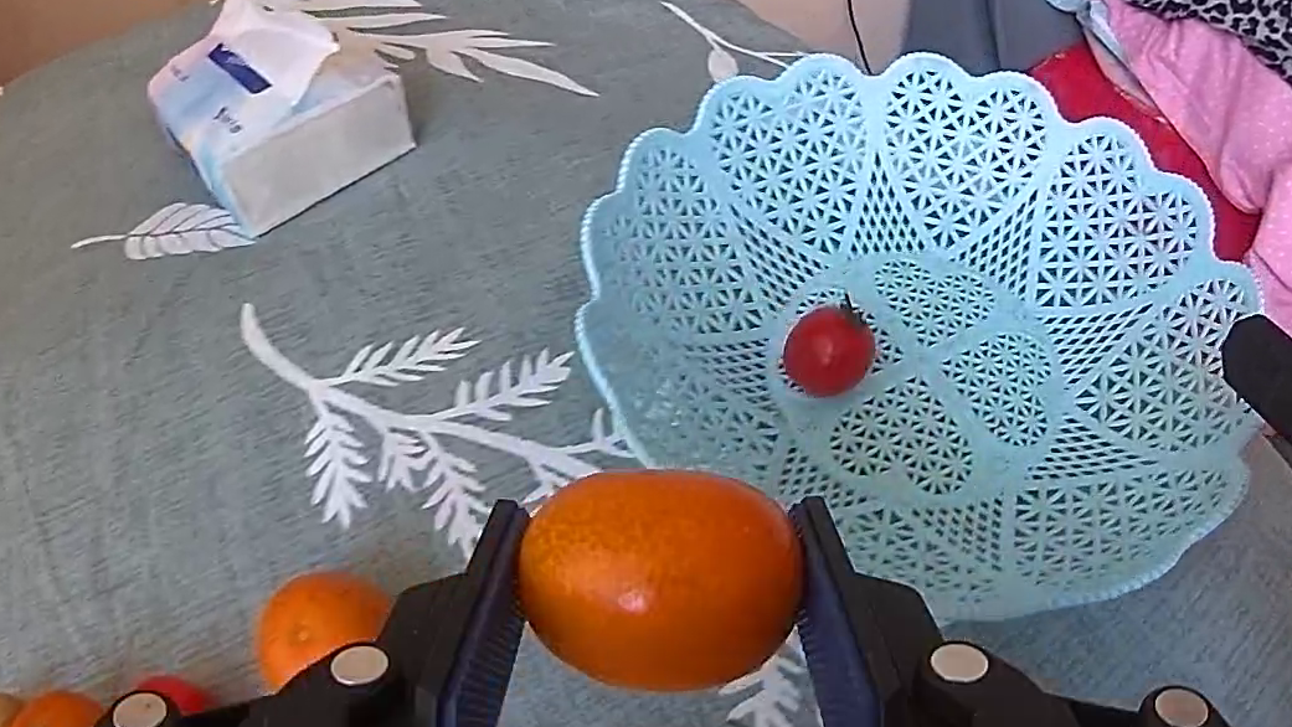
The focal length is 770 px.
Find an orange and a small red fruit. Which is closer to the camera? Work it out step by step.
Orange: pixel (649, 577), depth ≈ 9.3 cm
Small red fruit: pixel (828, 352), depth ≈ 22.8 cm
Depths: 9.3 < 22.8
Answer: orange
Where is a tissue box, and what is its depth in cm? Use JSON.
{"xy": [277, 112], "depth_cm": 27.9}
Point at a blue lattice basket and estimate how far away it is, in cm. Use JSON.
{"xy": [1041, 432], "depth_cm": 22.9}
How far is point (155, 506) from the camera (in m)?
0.207
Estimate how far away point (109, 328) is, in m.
0.255
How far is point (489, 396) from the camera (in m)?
0.244
